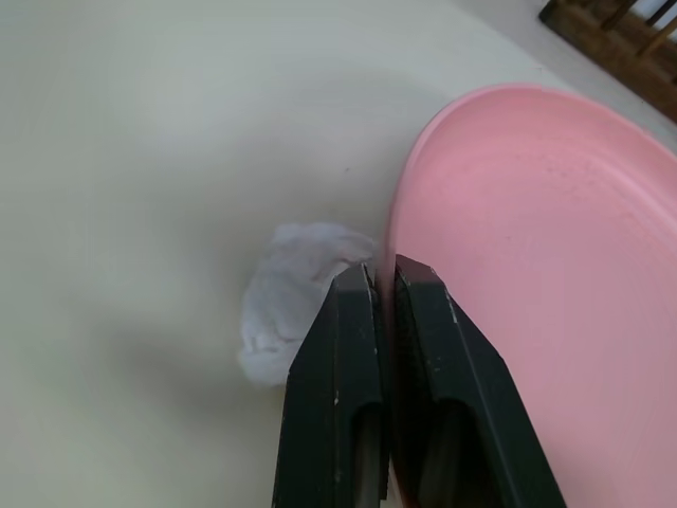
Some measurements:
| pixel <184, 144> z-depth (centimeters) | 16 |
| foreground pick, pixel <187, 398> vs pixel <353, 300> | pixel <353, 300> |
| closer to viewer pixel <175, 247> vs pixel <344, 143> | pixel <175, 247> |
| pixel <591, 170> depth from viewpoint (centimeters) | 17 |
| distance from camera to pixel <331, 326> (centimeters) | 7 |
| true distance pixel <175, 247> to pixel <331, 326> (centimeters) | 8 |
